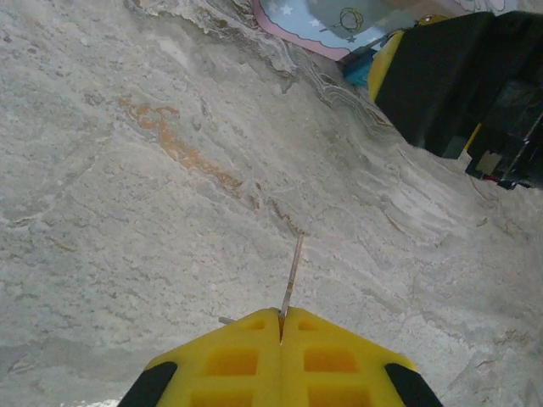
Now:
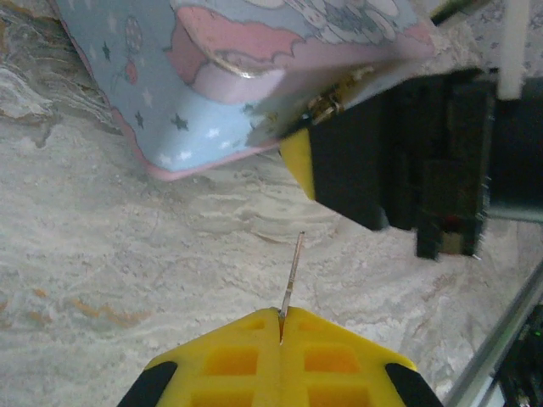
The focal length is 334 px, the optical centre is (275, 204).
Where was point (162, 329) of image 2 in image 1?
[313, 250]
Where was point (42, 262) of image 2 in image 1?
[265, 167]
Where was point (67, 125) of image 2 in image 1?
[300, 85]
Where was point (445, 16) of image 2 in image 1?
moved
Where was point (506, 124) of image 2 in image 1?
out of view
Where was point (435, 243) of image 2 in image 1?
moved
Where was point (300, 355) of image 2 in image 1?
on the gripper
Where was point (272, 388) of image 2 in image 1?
on the gripper
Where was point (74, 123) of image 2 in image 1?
[304, 85]
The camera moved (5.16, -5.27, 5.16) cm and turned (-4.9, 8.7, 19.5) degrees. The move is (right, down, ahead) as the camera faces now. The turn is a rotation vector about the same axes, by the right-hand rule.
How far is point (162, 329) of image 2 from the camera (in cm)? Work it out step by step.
Same point in image 1: (313, 250)
Lens distortion: small
Without the rotation = (313, 250) rotated by (4.9, -8.7, -19.5) degrees = (271, 215)
Disparity in y = 215 - 329 = -114 px
Pixels from centre = 215 - 204 = 11 px
Depth = (focal length * move down - pixels from centre * move ahead) / disparity = (334 * (-5.27) - 11 * 5.16) / (-114) = (-1760.18 - 56.76) / (-114) = -1816.94 / (-114) = 15.9 cm
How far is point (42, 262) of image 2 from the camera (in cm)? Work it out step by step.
Same point in image 1: (265, 167)
Lens distortion: small
Without the rotation = (265, 167) rotated by (4.9, -8.7, -19.5) degrees = (197, 152)
Disparity in x = 197 - 42 = 155 px
Pixels from centre = 197 - 275 = -78 px
Depth = (focal length * move right - pixels from centre * move ahead) / disparity = (334 * 5.16 - (-78) * 5.16) / 155 = (1723.44 - (-402.48)) / 155 = 2125.92 / 155 = 13.7 cm
